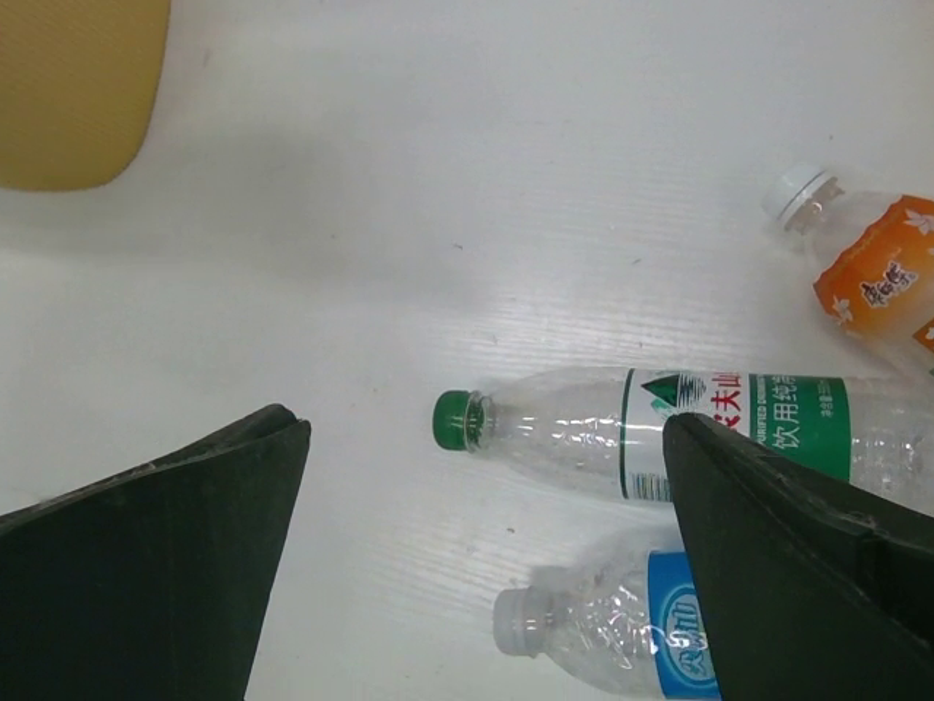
Question: If y grows downward from the top of the photo, does the white cap seen at (521,605) have a bigger y than the green cap seen at (457,422)?
Answer: yes

Question: Treated as a south-up map, would the green cap seen at (457,422) lie to the south of the white cap seen at (521,605)?
Answer: yes

